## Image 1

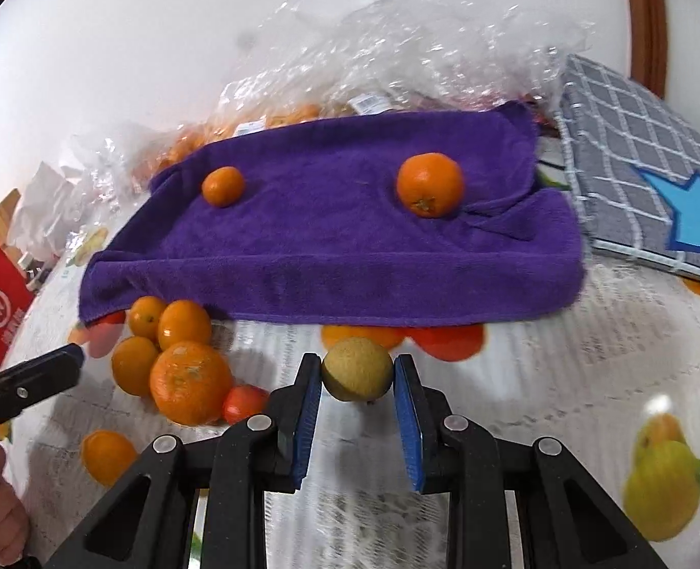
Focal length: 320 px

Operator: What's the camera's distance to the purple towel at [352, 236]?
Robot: About 20.4 centimeters.
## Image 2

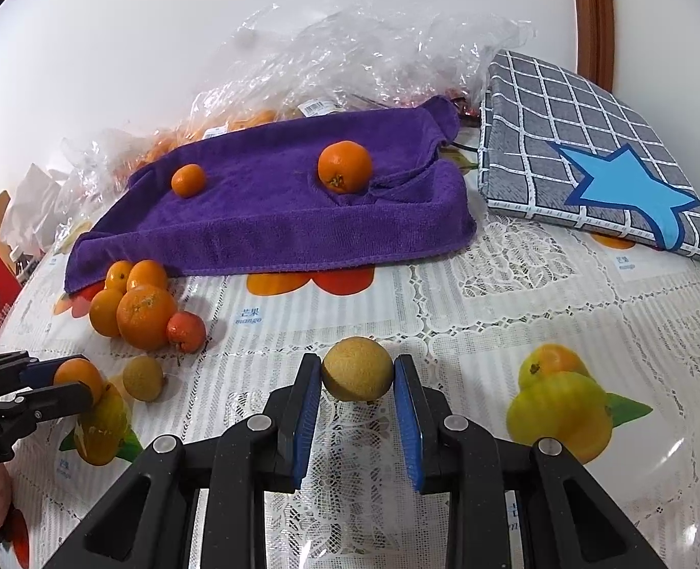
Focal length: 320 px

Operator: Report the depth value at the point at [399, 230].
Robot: About 16.9 centimeters.
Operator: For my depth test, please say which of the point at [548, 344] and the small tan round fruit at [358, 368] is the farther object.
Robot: The point at [548, 344].
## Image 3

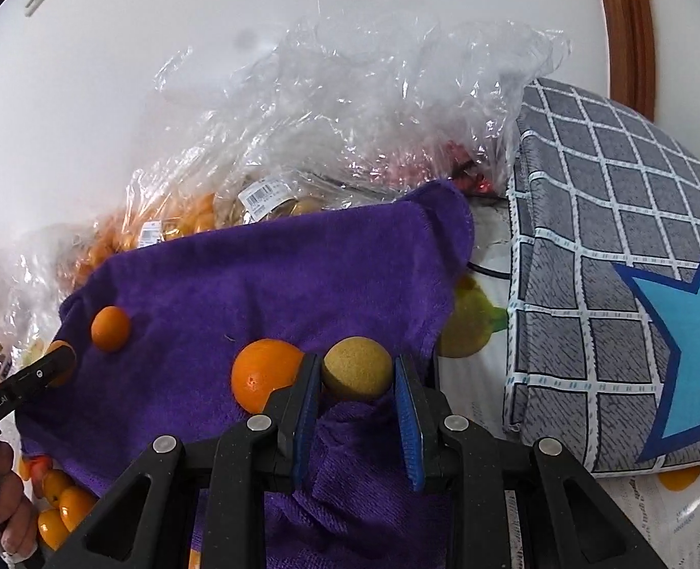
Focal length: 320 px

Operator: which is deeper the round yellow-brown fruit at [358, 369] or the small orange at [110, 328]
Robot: The small orange.
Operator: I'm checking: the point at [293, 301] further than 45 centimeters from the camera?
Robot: Nope.
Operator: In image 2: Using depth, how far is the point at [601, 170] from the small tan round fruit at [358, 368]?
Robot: About 27.0 centimeters.
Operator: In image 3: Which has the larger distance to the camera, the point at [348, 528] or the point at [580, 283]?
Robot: The point at [580, 283].
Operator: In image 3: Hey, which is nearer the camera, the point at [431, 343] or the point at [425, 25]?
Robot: The point at [431, 343].
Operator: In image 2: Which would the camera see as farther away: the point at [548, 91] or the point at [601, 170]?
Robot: The point at [548, 91].
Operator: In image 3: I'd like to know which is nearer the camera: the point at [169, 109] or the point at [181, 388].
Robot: The point at [181, 388].
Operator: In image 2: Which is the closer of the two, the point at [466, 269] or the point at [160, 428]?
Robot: The point at [160, 428].
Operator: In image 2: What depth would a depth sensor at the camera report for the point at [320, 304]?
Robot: About 17.8 centimeters.
